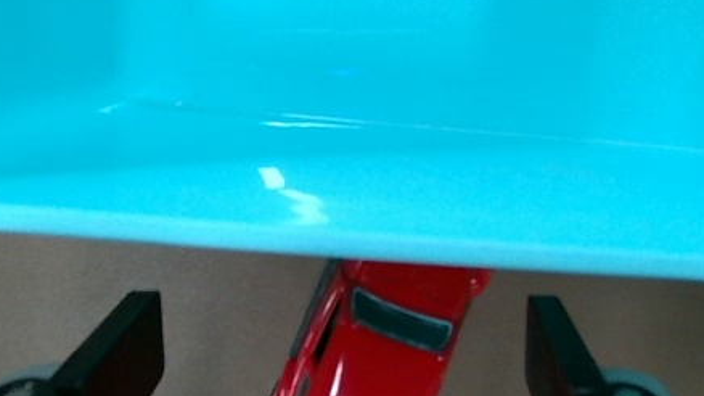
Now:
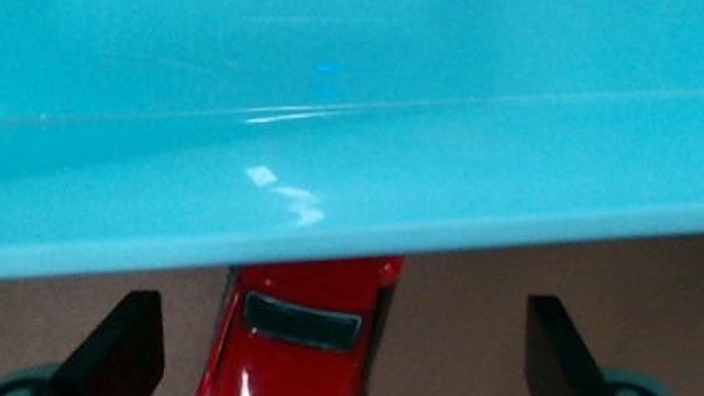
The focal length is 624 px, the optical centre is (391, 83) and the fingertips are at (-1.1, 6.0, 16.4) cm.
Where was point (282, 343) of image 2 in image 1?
[381, 338]
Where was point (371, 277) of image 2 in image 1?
[464, 289]
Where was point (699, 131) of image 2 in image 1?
out of view
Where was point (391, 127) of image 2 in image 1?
[483, 154]
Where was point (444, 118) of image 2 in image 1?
[533, 151]
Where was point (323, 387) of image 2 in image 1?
[411, 384]
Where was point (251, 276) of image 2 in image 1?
[356, 273]
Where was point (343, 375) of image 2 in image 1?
[432, 375]
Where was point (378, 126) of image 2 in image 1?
[473, 151]
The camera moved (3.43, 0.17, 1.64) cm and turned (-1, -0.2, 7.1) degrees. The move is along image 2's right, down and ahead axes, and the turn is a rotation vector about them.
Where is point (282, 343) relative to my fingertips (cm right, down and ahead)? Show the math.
Match in image 1: (381, 338)
Lens distortion: small
Without the rotation = (381, 338) rotated by (1, 0.2, -7.1) degrees = (414, 325)
Disparity in x = 414 - 282 = 132 px
Pixels from centre = 414 - 391 = 23 px
Depth = (focal length * move right - pixels from centre * move ahead) / disparity = (624 * 3.43 - 23 * 1.64) / 132 = (2140.32 - 37.72) / 132 = 2102.6 / 132 = 15.9 cm
Right of the camera = (x - centre x) * depth / focal length = (282 - 391) * 15.9 / 624 = -2.8 cm
Down from the camera = (y - centre y) * depth / focal length = (343 - 83) * 15.9 / 624 = 6.6 cm
From the fingertips = (right, down, depth) - fingertips = (-2.8, 6.6, 15.9) - (-1.1, 6.0, 16.4) = (-1.7, 0.6, -0.5) cm
Between the fingers? yes
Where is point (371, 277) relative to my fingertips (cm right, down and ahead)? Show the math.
Match in image 1: (464, 289)
Lens distortion: small
Without the rotation = (464, 289) rotated by (1, 0.2, -7.1) degrees = (490, 266)
Disparity in x = 490 - 371 = 119 px
Pixels from centre = 490 - 391 = 99 px
Depth = (focal length * move right - pixels from centre * move ahead) / disparity = (624 * 3.43 - 99 * 1.64) / 119 = (2140.32 - 162.36) / 119 = 1977.96 / 119 = 16.6 cm
Right of the camera = (x - centre x) * depth / focal length = (371 - 391) * 16.6 / 624 = -0.5 cm
Down from the camera = (y - centre y) * depth / focal length = (277 - 83) * 16.6 / 624 = 5.2 cm
From the fingertips = (right, down, depth) - fingertips = (-0.5, 5.2, 16.6) - (-1.1, 6.0, 16.4) = (0.6, -0.8, 0.2) cm
Between the fingers? yes
